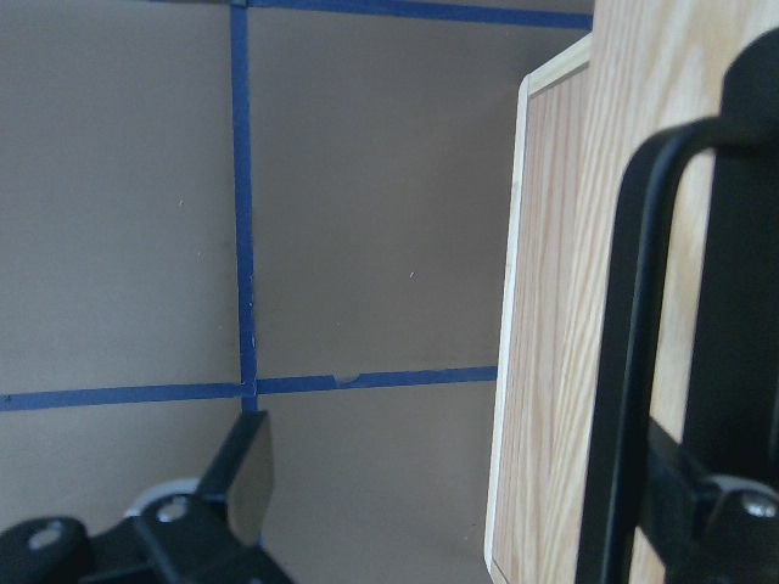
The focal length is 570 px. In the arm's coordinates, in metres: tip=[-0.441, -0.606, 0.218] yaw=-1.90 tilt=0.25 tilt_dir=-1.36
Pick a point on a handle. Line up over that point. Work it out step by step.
Handle: at (634, 365)
Spot straight below the gripper: (354, 324)
Error right in the picture ≈ 0.030 m
Error up in the picture ≈ 0.025 m (measured in the arm's xy plane; from this camera angle, the point appears below the landing spot)
Picture right, in the arm's axes = (cos(yaw), sin(yaw)) = (cos(-1.90), sin(-1.90)) = (-0.323, -0.946)
Picture up, in the arm's axes = (-sin(yaw), cos(yaw)) = (0.946, -0.323)
Move = error right × picture right + error up × picture up = 0.030 × (-0.323, -0.946) + 0.025 × (0.946, -0.323) = (0.014, -0.036) m
Goal = tip + move = (-0.441, -0.606) + (0.014, -0.036) = (-0.427, -0.642) m
Distance to move = √(0.014² + (-0.036)²) = 0.039 m
Already lined up (within 0.02 m)? 0.039 ≥ 0.02, so no
